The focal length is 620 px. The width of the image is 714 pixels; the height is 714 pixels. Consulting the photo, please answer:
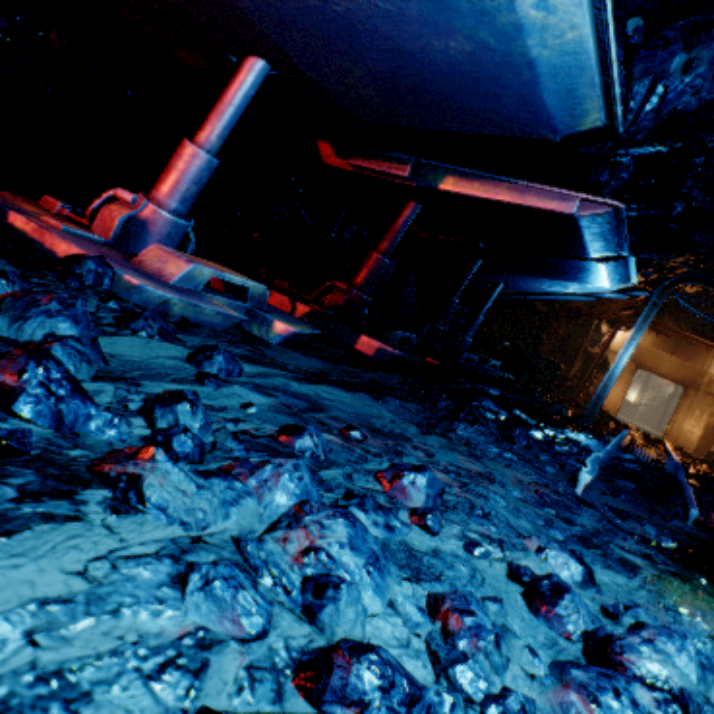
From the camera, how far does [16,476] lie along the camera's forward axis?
48.4 inches

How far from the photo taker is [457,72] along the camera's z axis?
132 inches

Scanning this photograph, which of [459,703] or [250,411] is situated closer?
[459,703]

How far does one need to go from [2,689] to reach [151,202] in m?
3.64

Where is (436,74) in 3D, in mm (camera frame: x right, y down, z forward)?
(468, -1650, 3443)

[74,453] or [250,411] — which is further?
[250,411]

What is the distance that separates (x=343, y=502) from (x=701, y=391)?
23.3m

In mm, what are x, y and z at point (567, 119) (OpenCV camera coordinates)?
(1320, -1489, 3631)

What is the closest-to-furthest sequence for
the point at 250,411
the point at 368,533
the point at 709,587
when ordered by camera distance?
1. the point at 368,533
2. the point at 250,411
3. the point at 709,587

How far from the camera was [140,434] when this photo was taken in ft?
5.80

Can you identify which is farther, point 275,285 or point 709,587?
point 275,285

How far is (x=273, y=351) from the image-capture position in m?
3.88

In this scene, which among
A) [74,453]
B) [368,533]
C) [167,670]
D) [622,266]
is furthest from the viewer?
[622,266]

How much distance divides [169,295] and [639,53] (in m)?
3.59

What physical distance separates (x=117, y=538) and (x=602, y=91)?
135 inches

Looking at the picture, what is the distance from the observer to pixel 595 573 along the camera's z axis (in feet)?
8.17

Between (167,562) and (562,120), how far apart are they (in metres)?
3.46

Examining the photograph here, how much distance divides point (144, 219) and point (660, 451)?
12496 mm

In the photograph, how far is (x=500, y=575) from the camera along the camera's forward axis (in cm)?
202

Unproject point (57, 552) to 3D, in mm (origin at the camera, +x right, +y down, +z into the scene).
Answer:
(-485, 314, 1107)

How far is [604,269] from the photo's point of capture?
7.82 metres

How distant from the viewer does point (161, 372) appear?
2.41m

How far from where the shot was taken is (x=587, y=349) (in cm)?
2211
